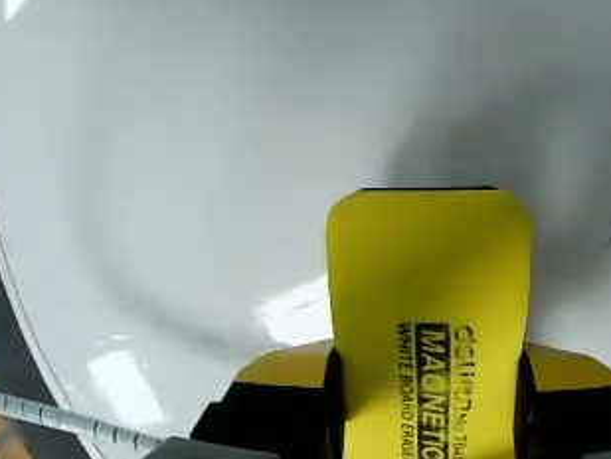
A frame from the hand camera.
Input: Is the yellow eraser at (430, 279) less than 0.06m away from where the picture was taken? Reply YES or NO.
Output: NO
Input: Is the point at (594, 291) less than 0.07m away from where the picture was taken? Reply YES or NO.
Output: NO
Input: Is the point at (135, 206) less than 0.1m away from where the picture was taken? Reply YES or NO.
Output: NO
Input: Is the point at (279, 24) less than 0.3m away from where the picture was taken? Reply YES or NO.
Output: YES
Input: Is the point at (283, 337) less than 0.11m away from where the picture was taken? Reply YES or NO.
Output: NO
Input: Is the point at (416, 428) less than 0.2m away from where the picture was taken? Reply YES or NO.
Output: YES
